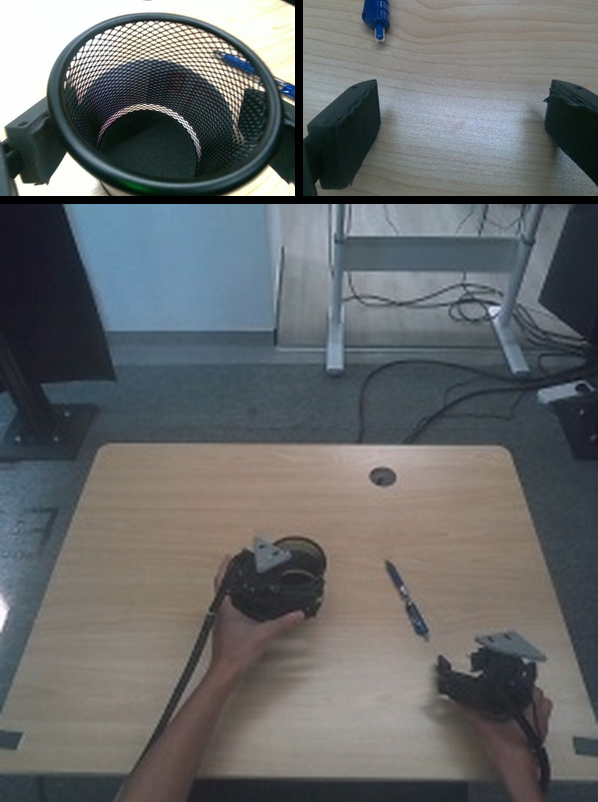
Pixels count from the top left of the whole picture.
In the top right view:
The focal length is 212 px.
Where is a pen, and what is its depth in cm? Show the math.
Location: (376, 0)
Opposite edges: (364, 2), (388, 2)
Span in pixels = 388 - 364 = 24 px
Physical span ~ 1.6 cm
Distance = focal length * physical span / span in pixels = 212 * 1.6 / 24 = 14.1 cm
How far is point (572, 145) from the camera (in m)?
0.075
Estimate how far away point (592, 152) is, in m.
0.066
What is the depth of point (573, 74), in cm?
11.8
